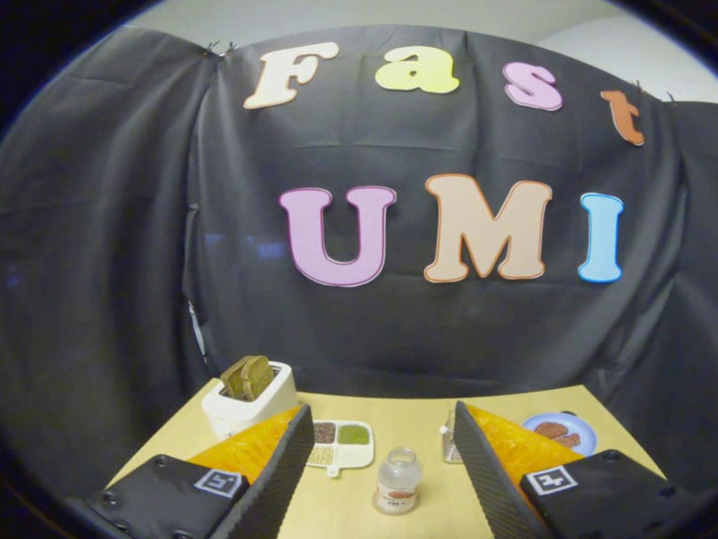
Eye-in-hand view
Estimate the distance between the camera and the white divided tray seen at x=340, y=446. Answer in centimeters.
43.7
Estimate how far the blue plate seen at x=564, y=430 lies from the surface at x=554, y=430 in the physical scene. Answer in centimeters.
2.7
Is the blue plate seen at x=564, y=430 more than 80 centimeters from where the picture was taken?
No
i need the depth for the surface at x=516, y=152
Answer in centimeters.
63.8
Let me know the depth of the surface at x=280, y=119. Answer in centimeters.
68.6
